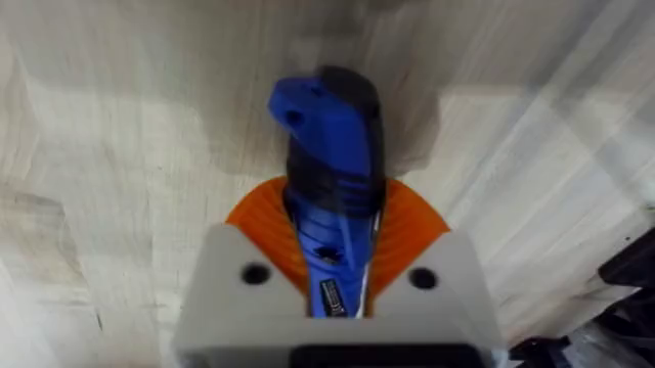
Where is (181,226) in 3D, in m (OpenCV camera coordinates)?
(-0.089, 0.028, 0.223)

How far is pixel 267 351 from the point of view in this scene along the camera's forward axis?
4.25 inches

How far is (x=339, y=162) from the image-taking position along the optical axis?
17.2cm

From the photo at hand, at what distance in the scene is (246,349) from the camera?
0.356 ft

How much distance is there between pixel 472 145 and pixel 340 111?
0.238 ft

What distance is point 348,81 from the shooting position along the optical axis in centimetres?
17.1

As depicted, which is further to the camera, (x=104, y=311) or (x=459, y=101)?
(x=104, y=311)

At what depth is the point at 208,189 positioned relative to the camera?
0.200m

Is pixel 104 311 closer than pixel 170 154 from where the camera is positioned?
No

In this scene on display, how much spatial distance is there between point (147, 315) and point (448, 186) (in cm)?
26.4

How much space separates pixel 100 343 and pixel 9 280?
5.05 inches

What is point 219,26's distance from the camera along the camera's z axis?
13.7 centimetres

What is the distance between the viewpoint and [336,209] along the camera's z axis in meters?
0.181

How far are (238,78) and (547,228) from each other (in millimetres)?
221

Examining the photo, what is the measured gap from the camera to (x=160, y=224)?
22.0 cm

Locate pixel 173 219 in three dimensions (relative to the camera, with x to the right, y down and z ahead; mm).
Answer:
(-92, 24, 217)

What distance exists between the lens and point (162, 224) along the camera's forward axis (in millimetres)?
220

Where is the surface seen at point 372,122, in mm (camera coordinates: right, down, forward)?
(18, -26, 169)

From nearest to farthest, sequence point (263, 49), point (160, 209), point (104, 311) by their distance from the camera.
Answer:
point (263, 49) → point (160, 209) → point (104, 311)

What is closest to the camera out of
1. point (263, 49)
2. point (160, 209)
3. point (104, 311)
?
point (263, 49)

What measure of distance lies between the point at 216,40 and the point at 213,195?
0.090m

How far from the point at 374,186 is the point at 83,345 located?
347 millimetres
